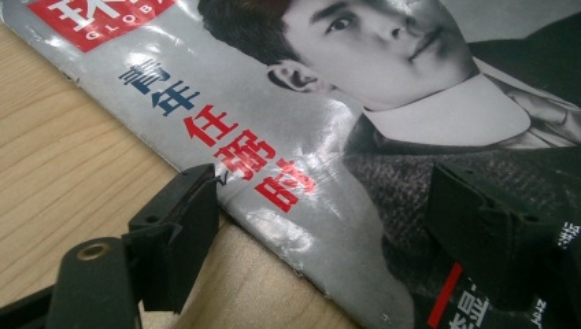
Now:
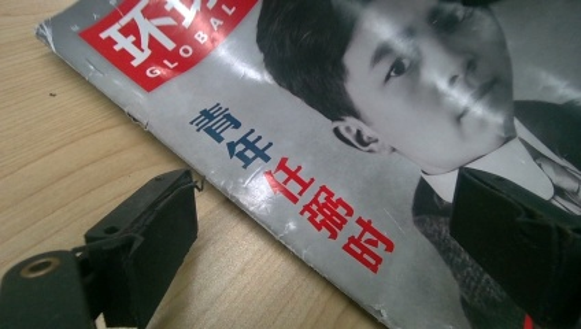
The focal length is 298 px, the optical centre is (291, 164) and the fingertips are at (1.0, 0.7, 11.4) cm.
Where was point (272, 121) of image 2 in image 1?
[204, 72]
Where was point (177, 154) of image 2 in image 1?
[103, 106]
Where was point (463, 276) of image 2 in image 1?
[392, 216]
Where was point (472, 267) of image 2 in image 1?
[404, 207]
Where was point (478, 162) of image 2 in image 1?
[437, 96]
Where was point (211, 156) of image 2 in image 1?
[134, 107]
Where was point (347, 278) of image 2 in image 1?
[253, 217]
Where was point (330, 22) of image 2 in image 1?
out of view
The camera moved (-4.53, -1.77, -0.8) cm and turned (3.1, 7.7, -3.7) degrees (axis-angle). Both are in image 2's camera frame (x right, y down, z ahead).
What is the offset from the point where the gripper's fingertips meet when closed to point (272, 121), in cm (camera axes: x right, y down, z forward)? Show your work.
Match in image 1: (204, 72)
Lens distortion: small
Corrected for the turn = (204, 72) rotated by (-3.1, -7.7, 3.7) degrees = (166, 79)
Parallax in x = 166 − 272 = -106 px
Pixels from centre = 166 − 291 = -125 px
Depth = (focal length × move right − pixels from centre × move ahead) / parallax = (298 × (-4.53) − (-125) × (-0.8)) / (-106) = (-1349.94 − 100) / (-106) = -1449.94 / (-106) = 13.7 cm
Right of the camera = (x − centre x) × depth / focal length = (272 − 291) × 13.7 / 298 = -0.9 cm
Down from the camera = (y − centre y) × depth / focal length = (121 − 164) × 13.7 / 298 = -2.0 cm
From the fingertips = (right, down, depth) − fingertips = (-0.9, -2.0, 13.7) − (1.0, 0.7, 11.4) = (-1.9, -2.7, 2.3) cm
Between the fingers? no
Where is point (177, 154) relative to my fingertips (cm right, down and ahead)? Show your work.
Match in image 1: (103, 106)
Lens distortion: small
Corrected for the turn = (103, 106) rotated by (-3.1, -7.7, 3.7) degrees = (48, 103)
Parallax in x = 48 − 177 = -129 px
Pixels from centre = 48 − 291 = -243 px
Depth = (focal length × move right − pixels from centre × move ahead) / parallax = (298 × (-4.53) − (-243) × (-0.8)) / (-129) = (-1349.94 − 194.4) / (-129) = -1544.34 / (-129) = 12.0 cm
Right of the camera = (x − centre x) × depth / focal length = (177 − 291) × 12.0 / 298 = -4.6 cm
Down from the camera = (y − centre y) × depth / focal length = (154 − 164) × 12.0 / 298 = -0.4 cm
From the fingertips = (right, down, depth) − fingertips = (-4.6, -0.4, 12.0) − (1.0, 0.7, 11.4) = (-5.6, -1.1, 0.6) cm
Between the fingers? no
